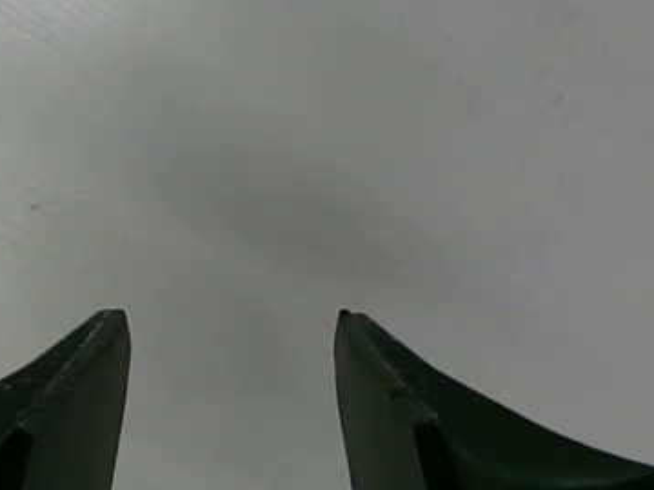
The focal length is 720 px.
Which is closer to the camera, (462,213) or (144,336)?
(144,336)

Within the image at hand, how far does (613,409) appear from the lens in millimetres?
363

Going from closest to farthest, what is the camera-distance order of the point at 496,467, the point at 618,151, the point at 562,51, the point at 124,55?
the point at 496,467 < the point at 124,55 < the point at 562,51 < the point at 618,151

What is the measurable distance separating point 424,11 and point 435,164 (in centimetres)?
6.1

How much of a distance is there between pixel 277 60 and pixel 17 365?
0.506 ft

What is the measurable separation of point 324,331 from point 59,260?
0.11m

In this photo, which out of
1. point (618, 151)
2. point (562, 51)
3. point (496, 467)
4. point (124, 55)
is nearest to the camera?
point (496, 467)

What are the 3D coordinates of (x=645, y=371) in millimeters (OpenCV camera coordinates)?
(150, 60, 364)

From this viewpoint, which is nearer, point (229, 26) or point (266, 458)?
point (229, 26)

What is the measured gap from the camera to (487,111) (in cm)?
30.2

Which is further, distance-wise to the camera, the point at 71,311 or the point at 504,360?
the point at 504,360

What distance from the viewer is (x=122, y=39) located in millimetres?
248

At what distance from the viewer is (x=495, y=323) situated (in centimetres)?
33.0

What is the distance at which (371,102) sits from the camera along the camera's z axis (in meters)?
0.28

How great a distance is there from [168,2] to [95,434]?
0.18m

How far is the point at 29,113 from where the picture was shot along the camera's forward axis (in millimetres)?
244

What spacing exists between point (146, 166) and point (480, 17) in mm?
144

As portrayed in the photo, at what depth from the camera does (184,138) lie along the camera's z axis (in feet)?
0.87

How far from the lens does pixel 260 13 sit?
262mm

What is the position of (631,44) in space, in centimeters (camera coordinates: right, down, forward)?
(12.6, -8.4, 31.5)

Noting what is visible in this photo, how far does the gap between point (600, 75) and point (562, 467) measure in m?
0.28

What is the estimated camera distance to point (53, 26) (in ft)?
0.78

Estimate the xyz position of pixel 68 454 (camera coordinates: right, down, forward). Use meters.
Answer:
(-0.036, 0.029, 0.096)
